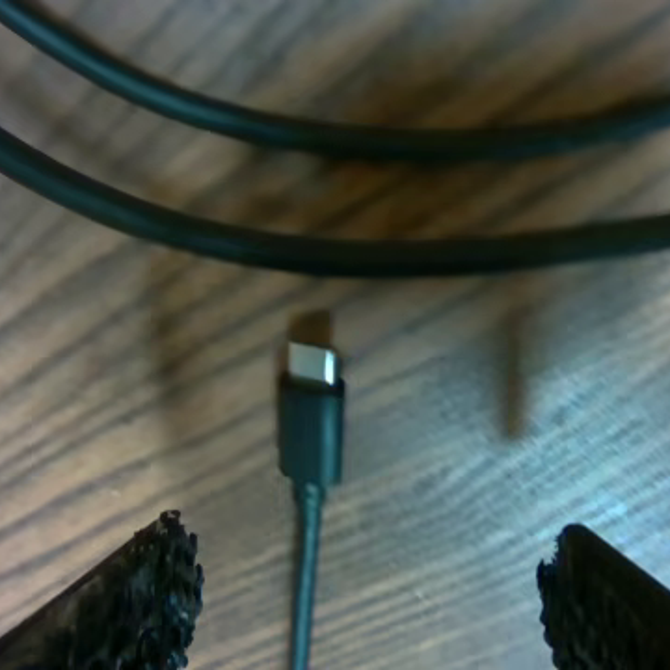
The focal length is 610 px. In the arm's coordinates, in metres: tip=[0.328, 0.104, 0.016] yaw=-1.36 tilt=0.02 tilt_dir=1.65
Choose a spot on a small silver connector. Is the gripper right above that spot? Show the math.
Small silver connector: at (311, 361)
Where the gripper would land: (385, 463)
Offset right in the picture ≈ -0.014 m
Offset up in the picture ≈ 0.022 m
Picture right, in the arm's axes = (cos(yaw), sin(yaw)) = (cos(-1.36), sin(-1.36)) = (0.209, -0.978)
Picture up, in the arm's axes = (-sin(yaw), cos(yaw)) = (0.978, 0.209)
Move = offset right · picture right + offset up · picture up = -0.014 · (0.209, -0.978) + 0.022 · (0.978, 0.209) = (0.019, 0.018) m
New position = tip + move = (0.328, 0.104) + (0.019, 0.018) = (0.347, 0.122) m
Length of the move = √(0.019² + 0.018²) = 0.026 m
Lined up (within 0.02 m)? 0.026 ≥ 0.02, so no
